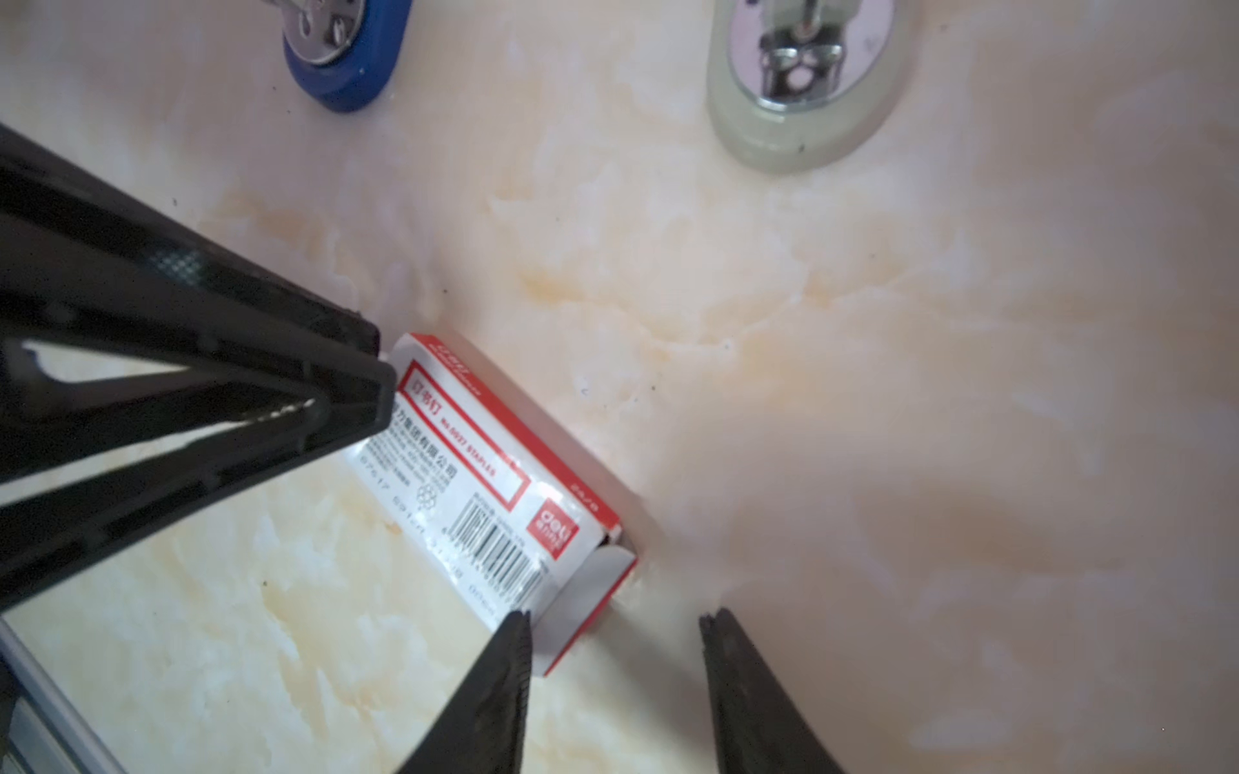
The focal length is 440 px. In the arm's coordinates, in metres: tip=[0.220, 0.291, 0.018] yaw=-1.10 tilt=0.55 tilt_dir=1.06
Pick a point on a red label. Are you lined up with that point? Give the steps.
Red label: pixel (552, 527)
Going straight down, the gripper lands at: (627, 609)
Offset right in the picture ≈ -0.014 m
Offset up in the picture ≈ 0.021 m
Picture right, in the arm's axes = (cos(yaw), sin(yaw)) = (cos(-1.10), sin(-1.10)) = (0.454, -0.891)
Picture up, in the arm's axes = (-sin(yaw), cos(yaw)) = (0.891, 0.454)
Move = offset right × picture right + offset up × picture up = -0.014 × (0.454, -0.891) + 0.021 × (0.891, 0.454) = (0.012, 0.022) m
Goal = tip + move = (0.220, 0.291) + (0.012, 0.022) = (0.232, 0.313) m
Distance to move = √(0.012² + 0.022²) = 0.025 m
Lined up (within 0.02 m)? 0.025 ≥ 0.02, so no
